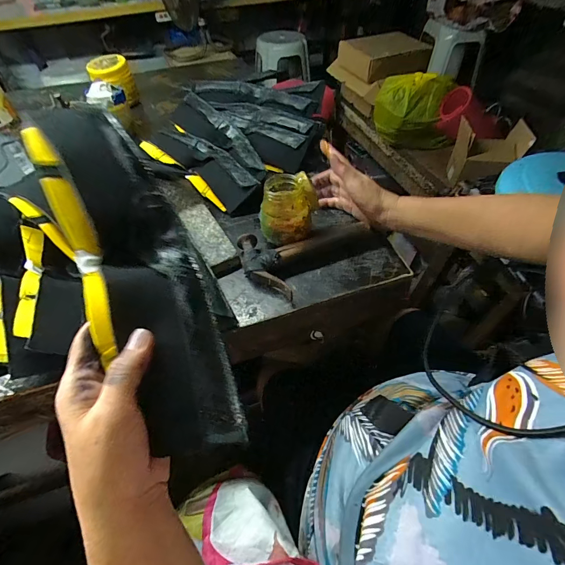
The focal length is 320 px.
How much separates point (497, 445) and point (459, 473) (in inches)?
1.37

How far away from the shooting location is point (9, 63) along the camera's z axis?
1.963 meters

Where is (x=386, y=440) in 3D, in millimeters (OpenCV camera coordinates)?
(108, 165, 340)

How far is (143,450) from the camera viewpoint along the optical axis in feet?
0.657

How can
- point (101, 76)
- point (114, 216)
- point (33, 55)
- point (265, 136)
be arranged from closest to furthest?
point (114, 216)
point (265, 136)
point (101, 76)
point (33, 55)

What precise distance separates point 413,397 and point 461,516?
16.6cm

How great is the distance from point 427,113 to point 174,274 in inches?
40.06

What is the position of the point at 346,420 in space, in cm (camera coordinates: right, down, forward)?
(8.0, 17.1, 40.3)

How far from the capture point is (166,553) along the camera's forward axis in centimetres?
20.8

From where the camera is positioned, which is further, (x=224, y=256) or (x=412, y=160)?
(x=412, y=160)

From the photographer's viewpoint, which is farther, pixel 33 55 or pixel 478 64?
pixel 33 55

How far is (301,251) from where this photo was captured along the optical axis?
439mm

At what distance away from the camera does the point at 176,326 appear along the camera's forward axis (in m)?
0.228

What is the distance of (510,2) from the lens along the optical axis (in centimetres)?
151.2

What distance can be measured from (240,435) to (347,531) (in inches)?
4.52

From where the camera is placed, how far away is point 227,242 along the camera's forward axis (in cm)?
46.4

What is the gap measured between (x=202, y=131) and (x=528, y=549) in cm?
69.8

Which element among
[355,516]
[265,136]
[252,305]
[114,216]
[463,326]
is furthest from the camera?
[463,326]

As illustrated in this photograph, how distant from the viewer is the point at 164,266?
0.846 ft

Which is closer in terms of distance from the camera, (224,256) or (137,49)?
(224,256)

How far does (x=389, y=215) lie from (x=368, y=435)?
0.273m

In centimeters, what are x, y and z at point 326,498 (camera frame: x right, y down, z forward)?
(4.6, 22.7, 34.2)

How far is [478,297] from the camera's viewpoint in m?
1.010
